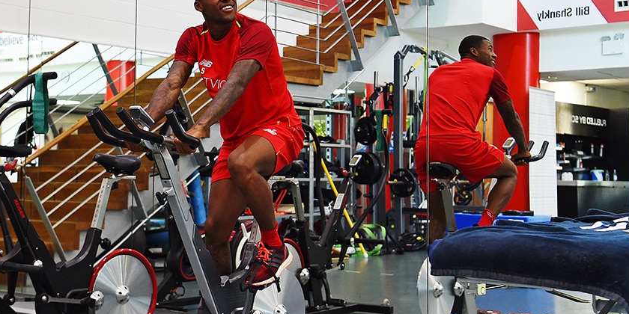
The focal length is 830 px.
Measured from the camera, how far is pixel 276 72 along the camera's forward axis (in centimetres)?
368

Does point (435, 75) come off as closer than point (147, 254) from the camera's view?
Yes

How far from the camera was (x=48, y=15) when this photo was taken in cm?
631

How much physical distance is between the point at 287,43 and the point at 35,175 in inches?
93.7

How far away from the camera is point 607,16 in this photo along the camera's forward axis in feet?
12.8

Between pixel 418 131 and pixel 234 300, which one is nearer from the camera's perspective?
pixel 234 300

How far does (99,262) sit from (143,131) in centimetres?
148

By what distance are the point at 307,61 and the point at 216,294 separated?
196 cm

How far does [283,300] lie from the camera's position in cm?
382

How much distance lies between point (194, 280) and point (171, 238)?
367mm

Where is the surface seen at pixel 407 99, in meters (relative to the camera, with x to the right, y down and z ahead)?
(0.49, -0.30, 4.34)

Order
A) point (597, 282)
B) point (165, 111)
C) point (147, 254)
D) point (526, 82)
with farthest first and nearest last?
point (147, 254) > point (526, 82) > point (165, 111) > point (597, 282)

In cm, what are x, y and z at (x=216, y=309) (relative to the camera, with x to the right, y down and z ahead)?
(-41, 63, 344)

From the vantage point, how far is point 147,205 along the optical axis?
5.62m

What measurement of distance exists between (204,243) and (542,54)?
1871 millimetres

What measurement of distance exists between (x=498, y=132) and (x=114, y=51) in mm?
3045

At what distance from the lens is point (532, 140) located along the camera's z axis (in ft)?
12.9

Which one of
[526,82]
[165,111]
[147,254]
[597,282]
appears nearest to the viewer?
[597,282]

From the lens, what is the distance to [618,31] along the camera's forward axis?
12.7 ft

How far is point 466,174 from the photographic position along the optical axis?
3.99 meters

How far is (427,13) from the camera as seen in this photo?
14.2 feet

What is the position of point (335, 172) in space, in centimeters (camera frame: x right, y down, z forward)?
(12, 9, 500)
